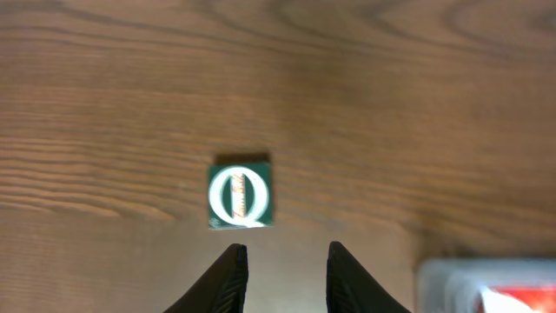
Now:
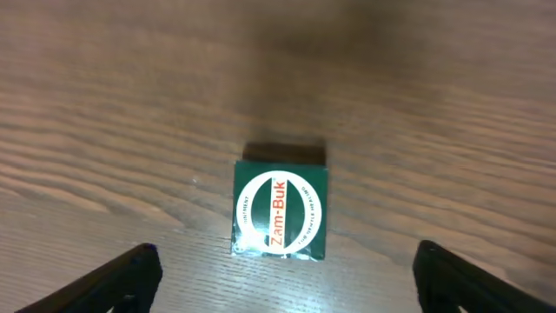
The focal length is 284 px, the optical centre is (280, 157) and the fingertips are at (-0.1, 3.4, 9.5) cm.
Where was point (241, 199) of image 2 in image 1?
[213, 189]
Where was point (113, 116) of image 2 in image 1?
[123, 147]
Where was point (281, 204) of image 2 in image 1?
[242, 190]
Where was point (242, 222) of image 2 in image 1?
[214, 204]
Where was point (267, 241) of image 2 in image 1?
[231, 215]
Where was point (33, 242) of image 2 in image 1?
[62, 246]
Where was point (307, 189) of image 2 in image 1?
[256, 178]
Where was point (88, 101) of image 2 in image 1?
[104, 139]
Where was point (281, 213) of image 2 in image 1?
[242, 196]
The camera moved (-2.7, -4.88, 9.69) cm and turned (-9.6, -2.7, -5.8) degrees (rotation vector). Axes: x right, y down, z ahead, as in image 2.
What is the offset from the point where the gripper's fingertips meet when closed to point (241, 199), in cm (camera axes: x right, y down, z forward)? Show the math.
Same point in image 1: (213, 189)
Lens distortion: small
Without the rotation = (213, 189) rotated by (9.6, 2.7, 5.8) degrees = (227, 135)
Shift in y = 135 - 199 = -64 px
Pixels from centre = 135 - 157 = -22 px
Depth = (focal length × move down - pixels from centre × move ahead) / shift = (284 × (-4.88) - (-22) × 9.69) / (-64) = (-1385.92 - (-213.18)) / (-64) = -1172.74 / (-64) = 18.3 cm
Right of the camera = (x - centre x) × depth / focal length = (241 - 280) × 18.3 / 284 = -2.5 cm
Down from the camera = (y - centre y) × depth / focal length = (199 - 157) × 18.3 / 284 = 2.7 cm
Offset = (right, down, depth) - fingertips = (-2.5, 2.7, 18.3) - (-0.1, 3.4, 9.5) = (-2.4, -0.7, 8.8) cm
Between the fingers? no
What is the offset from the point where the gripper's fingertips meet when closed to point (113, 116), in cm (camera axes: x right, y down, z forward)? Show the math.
Same point in image 1: (123, 147)
Lens distortion: small
Without the rotation = (123, 147) rotated by (9.6, 2.7, 5.8) degrees = (141, 84)
Shift in y = 84 - 116 = -32 px
Pixels from centre = 84 - 157 = -73 px
Depth = (focal length × move down - pixels from centre × move ahead) / shift = (284 × (-4.88) - (-73) × 9.69) / (-32) = (-1385.92 - (-707.37)) / (-32) = -678.55 / (-32) = 21.2 cm
Right of the camera ≈ -12.6 cm
Down from the camera ≈ -3.1 cm
Offset = (right, down, depth) - fingertips = (-12.6, -3.1, 21.2) - (-0.1, 3.4, 9.5) = (-12.5, -6.5, 11.7) cm
Between the fingers? no
